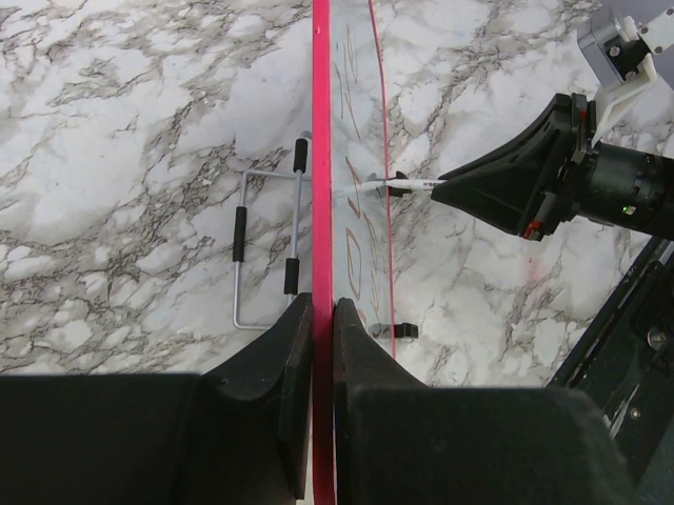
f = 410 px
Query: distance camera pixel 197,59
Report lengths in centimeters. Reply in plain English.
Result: From where the picture was taken, pixel 197,59 is about 41.7 cm away.
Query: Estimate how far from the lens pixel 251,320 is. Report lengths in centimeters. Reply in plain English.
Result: From the viewpoint of this photo, pixel 251,320 is 37.8 cm away.
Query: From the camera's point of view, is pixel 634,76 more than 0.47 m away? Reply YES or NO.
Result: NO
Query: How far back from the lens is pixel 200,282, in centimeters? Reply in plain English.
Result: The estimated depth of pixel 200,282 from the camera is 37.3 cm.
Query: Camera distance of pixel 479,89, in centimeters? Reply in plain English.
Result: Seen from the camera, pixel 479,89 lies at a depth of 51.5 cm.
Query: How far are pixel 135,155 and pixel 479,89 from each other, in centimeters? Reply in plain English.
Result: From pixel 135,155 to pixel 479,89 it is 40.7 cm.
